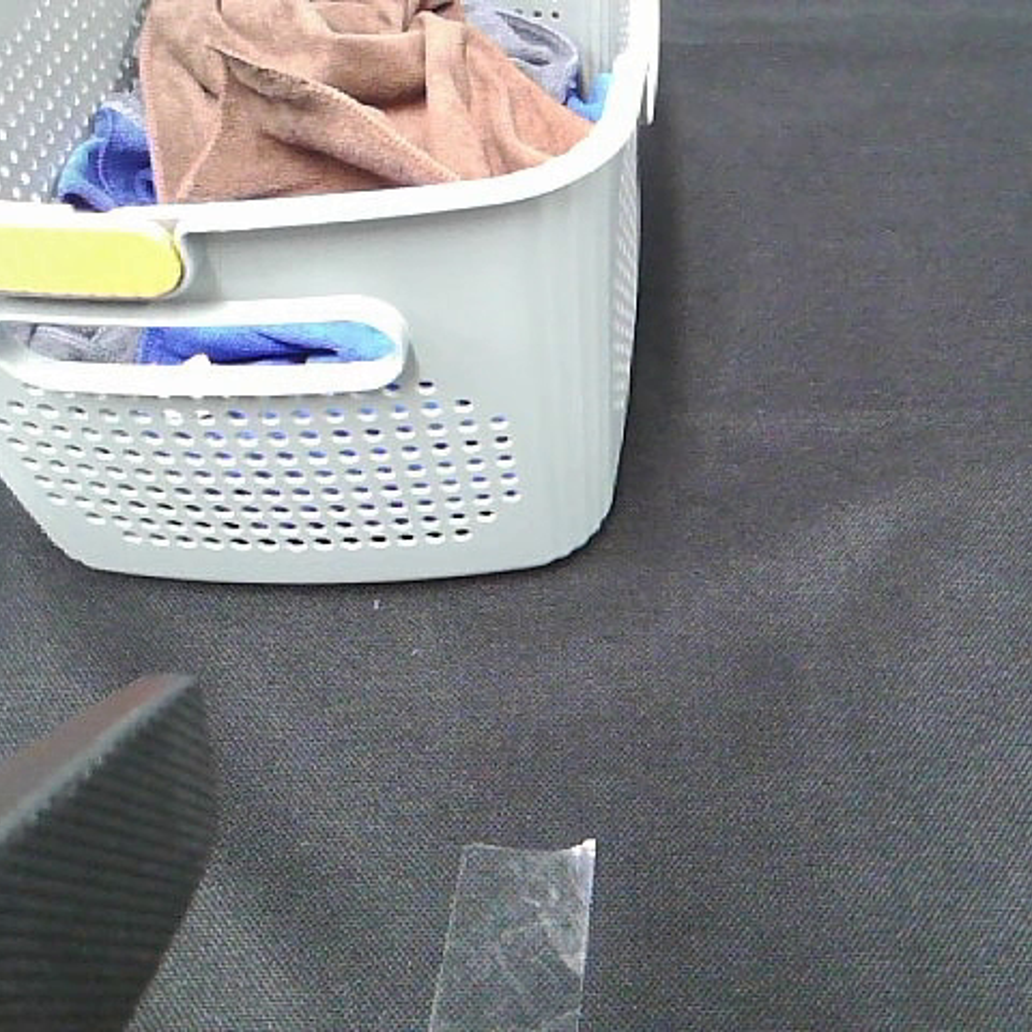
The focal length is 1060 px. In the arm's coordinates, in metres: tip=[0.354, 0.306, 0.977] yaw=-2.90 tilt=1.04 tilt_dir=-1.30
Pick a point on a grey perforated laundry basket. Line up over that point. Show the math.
Grey perforated laundry basket: pixel (381, 452)
Where the gripper would land: below the image
Error right in the image: about -0.086 m
Error up in the image: about 0.176 m
Image right, in the arm's axes = (cos(yaw), sin(yaw)) = (cos(-2.90), sin(-2.90)) = (-0.971, -0.239)
Image up, in the arm's axes = (-sin(yaw), cos(yaw)) = (0.239, -0.971)
Move = error right * image right + error up * image up = -0.086 * (-0.971, -0.239) + 0.176 * (0.239, -0.971) = (0.126, -0.150) m
Goal = tip + move = (0.354, 0.306) + (0.126, -0.150) = (0.480, 0.156) m
Length of the move = sqrt(0.126^2 + (-0.150)^2) = 0.196 m
Lined up to begin with (within 0.02 m)? 0.196 >= 0.02, so no
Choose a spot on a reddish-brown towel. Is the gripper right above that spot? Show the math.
Reddish-brown towel: pixel (317, 97)
Where the gripper would land: below the image
Error right in the image: about -0.129 m
Error up in the image: about 0.337 m
Image right, in the arm's axes = (cos(yaw), sin(yaw)) = (cos(-2.90), sin(-2.90)) = (-0.971, -0.239)
Image up, in the arm's axes = (-sin(yaw), cos(yaw)) = (0.239, -0.971)
Move = error right * image right + error up * image up = -0.129 * (-0.971, -0.239) + 0.337 * (0.239, -0.971) = (0.206, -0.296) m
Goal = tip + move = (0.354, 0.306) + (0.206, -0.296) = (0.560, 0.010) m
Length of the move = sqrt(0.206^2 + (-0.296)^2) = 0.361 m
Lined up (within 0.02 m)? 0.361 >= 0.02, so no
